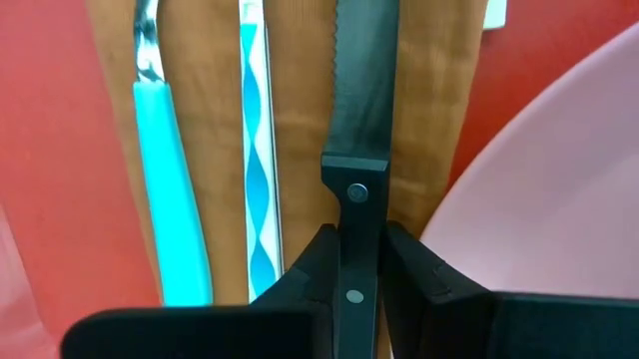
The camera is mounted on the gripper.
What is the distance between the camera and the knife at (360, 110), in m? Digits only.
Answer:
0.092
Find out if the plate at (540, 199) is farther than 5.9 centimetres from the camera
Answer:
yes
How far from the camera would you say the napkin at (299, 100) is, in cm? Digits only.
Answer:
10.0
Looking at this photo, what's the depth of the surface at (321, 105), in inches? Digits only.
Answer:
3.9
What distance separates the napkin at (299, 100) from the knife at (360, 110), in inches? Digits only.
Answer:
0.8
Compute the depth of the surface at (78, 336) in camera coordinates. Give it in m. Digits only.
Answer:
0.034
